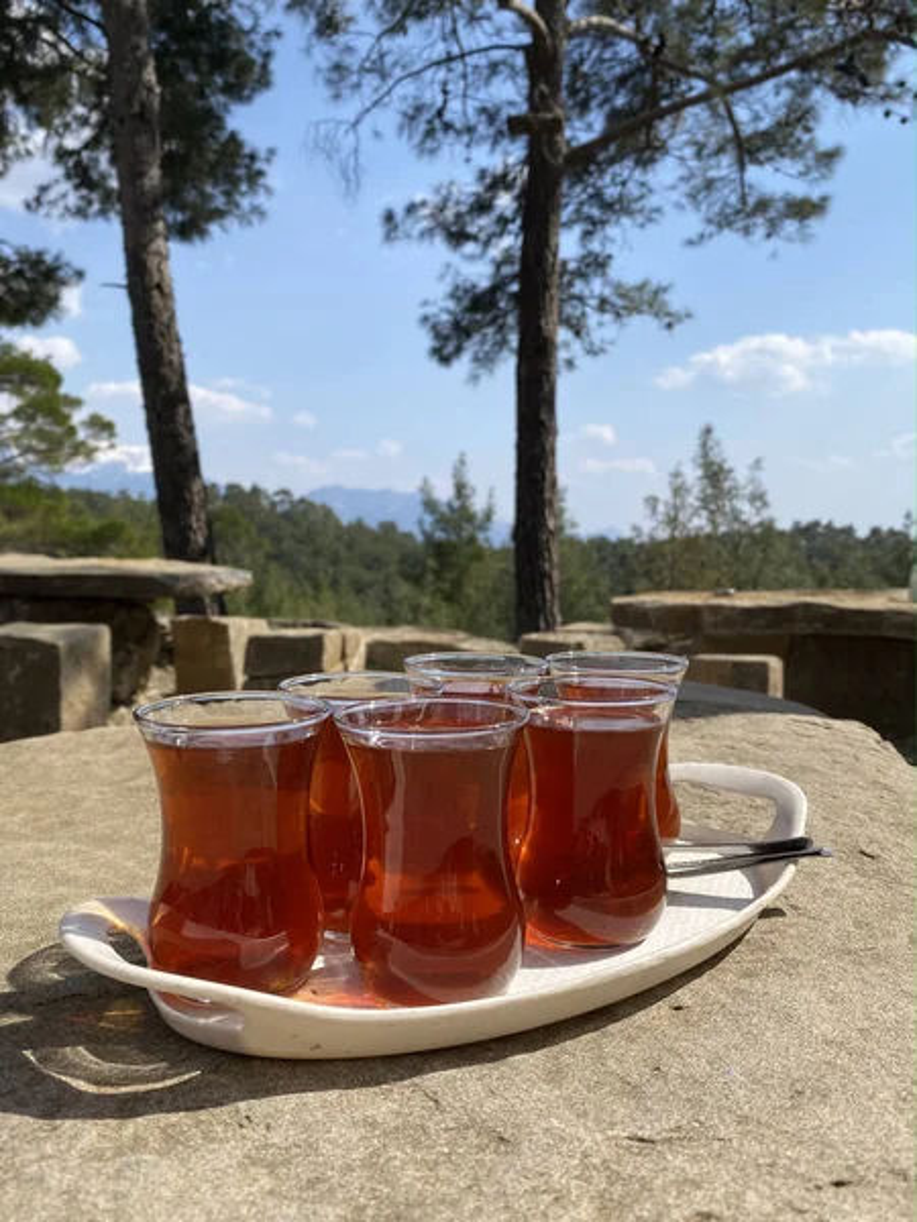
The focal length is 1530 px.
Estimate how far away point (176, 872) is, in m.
0.52
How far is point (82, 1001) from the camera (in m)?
0.55
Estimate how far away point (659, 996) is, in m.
0.54
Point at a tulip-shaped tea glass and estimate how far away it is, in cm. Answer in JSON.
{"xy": [235, 838], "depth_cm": 51.4}
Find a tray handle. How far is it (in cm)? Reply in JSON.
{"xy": [109, 962], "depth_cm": 49.5}
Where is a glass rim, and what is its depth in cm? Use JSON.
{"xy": [430, 732], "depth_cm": 50.5}
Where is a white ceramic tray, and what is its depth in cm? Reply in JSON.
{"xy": [463, 1021], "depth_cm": 49.4}
